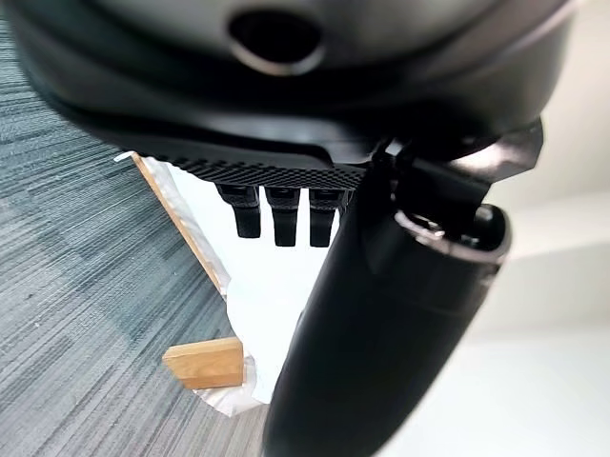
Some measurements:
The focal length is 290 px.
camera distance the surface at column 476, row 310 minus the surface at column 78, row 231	-0.607 meters
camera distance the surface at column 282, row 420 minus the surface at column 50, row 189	-0.550 meters
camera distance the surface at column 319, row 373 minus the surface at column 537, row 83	0.026 meters
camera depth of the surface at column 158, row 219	0.894 meters
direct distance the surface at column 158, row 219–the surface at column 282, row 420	0.948 meters
